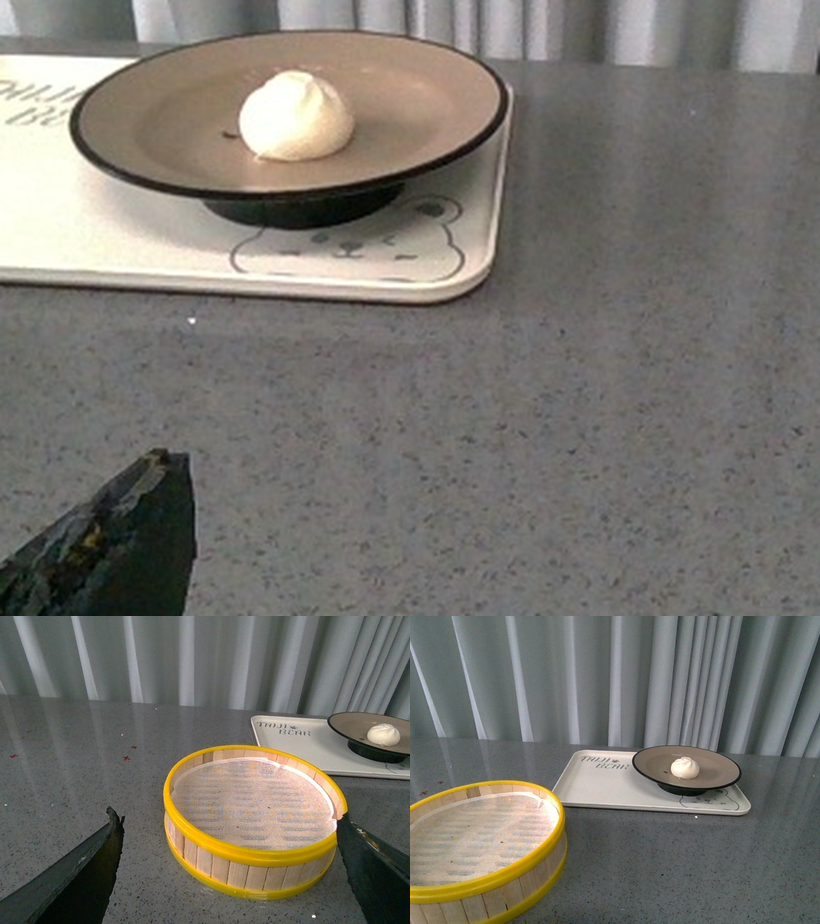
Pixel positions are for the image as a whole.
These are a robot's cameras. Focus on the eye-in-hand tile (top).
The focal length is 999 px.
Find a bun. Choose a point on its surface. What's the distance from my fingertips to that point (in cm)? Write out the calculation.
Where the fingertips would meet: at (572, 481), depth ≈ 10.0 cm
Bun: at (296, 116), depth ≈ 50.1 cm
Forward = object depth − fingertip depth = 50.1 − 10.0 = 40.1 cm
Right of the fingertips ≈ -10.8 cm
Down from the fingertips ≈ -9.3 cm
Straight-line distance = √(forward² + right² + down²) = √(40.1² + (-10.8)² + (-9.3)²) = 42.6 cm
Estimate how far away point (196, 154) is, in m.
0.510
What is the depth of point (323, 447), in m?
0.361
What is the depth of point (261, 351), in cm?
41.1
